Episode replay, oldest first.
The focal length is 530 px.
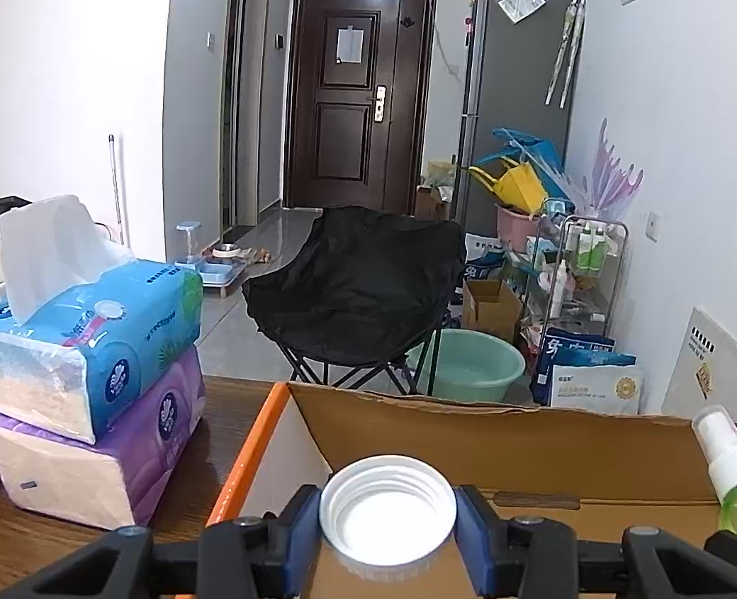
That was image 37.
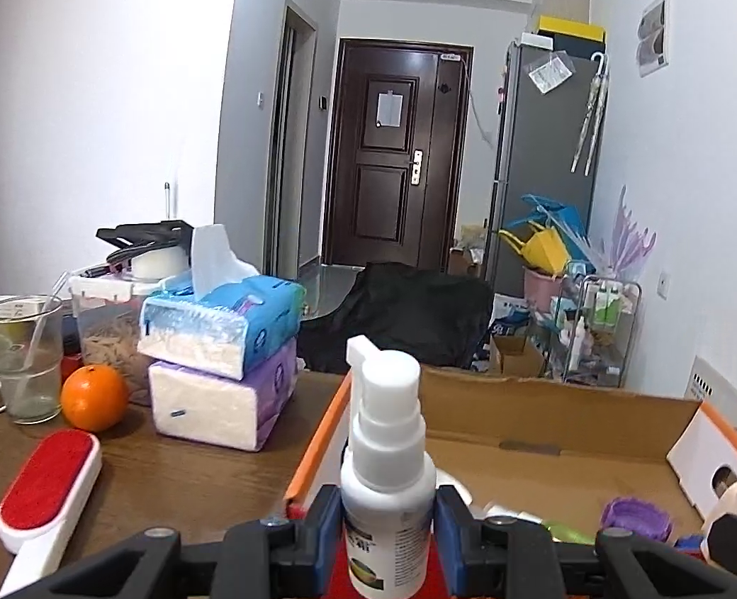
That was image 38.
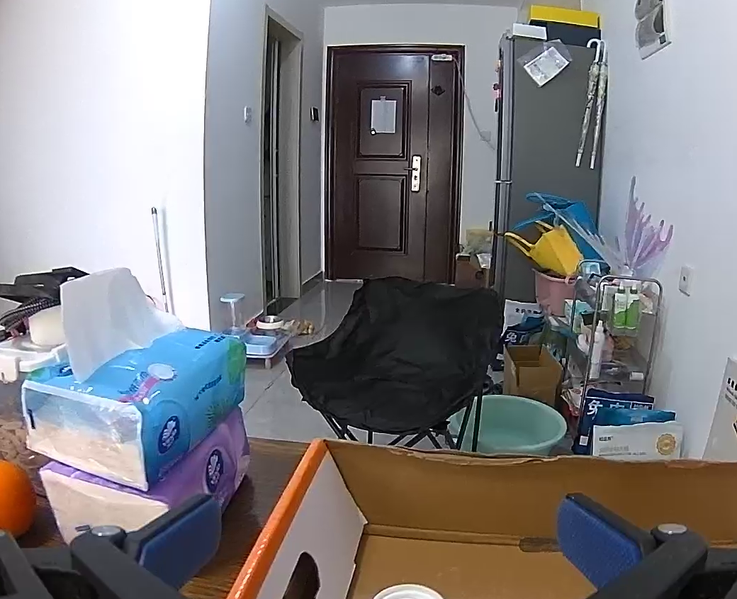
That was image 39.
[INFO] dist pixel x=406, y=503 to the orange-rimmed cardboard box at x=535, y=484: 8.4 centimeters
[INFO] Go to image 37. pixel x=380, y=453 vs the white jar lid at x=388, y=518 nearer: The white jar lid at x=388, y=518
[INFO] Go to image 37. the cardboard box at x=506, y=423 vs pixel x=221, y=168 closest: The cardboard box at x=506, y=423
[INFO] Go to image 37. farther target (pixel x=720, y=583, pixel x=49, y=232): Pixel x=49, y=232
